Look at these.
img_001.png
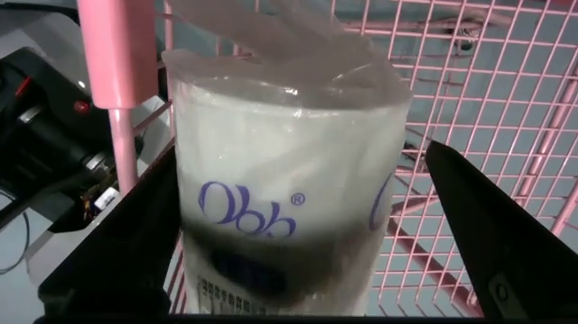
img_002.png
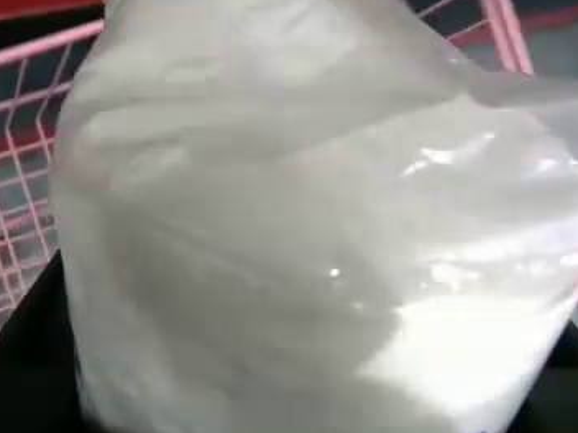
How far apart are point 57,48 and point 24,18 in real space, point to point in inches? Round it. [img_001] 2 in
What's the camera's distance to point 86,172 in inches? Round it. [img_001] 26 in
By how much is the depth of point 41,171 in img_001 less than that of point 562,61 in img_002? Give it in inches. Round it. 32 in
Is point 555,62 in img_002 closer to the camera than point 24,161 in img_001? no
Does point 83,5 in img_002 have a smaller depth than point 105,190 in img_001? yes
